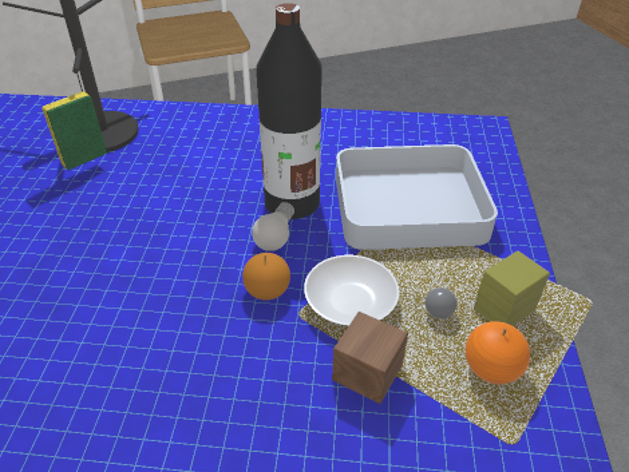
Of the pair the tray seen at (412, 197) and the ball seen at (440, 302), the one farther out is the tray.
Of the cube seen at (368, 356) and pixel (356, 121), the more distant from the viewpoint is pixel (356, 121).
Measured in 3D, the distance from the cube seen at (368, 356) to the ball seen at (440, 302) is 14.3 centimeters.
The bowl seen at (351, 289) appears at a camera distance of 78.8 centimeters.
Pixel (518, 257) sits 73.9 centimeters from the camera.
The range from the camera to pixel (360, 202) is 92.5 centimeters.
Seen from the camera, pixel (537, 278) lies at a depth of 71.2 centimeters.
